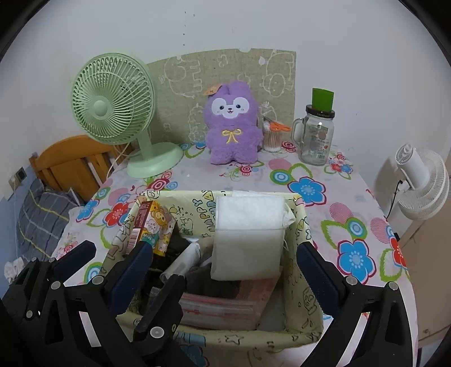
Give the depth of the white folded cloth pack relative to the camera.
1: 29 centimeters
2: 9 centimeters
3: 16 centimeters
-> 3
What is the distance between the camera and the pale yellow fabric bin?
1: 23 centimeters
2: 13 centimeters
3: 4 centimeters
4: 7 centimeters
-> 2
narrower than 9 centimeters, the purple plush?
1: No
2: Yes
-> 1
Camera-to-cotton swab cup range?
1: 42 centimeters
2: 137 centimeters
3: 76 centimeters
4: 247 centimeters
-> 1
